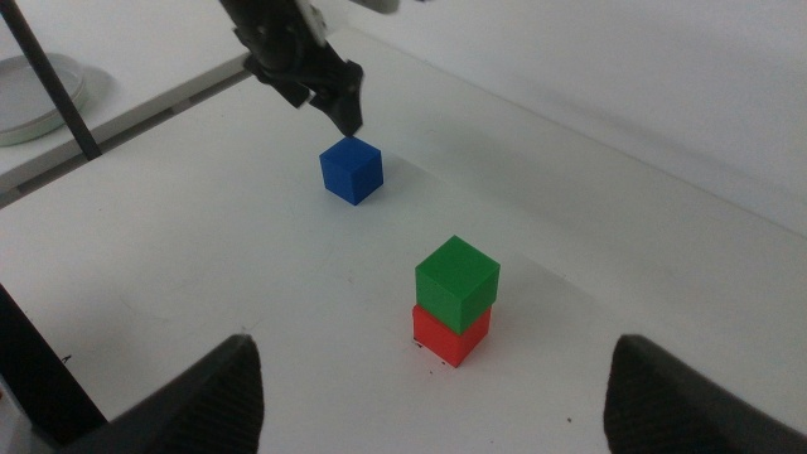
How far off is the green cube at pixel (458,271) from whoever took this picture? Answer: Close to 45.5 cm.
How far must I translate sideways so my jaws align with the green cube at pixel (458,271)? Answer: 3.6 cm right to line up with the green cube at pixel (458,271).
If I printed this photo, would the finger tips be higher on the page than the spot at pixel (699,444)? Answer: Yes.
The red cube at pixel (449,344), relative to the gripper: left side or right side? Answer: Right, no doubt.
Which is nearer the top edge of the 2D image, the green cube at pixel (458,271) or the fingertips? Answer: The green cube at pixel (458,271) is closer to the top edge than the fingertips.
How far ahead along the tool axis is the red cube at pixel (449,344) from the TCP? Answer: Close to 33.3 cm.
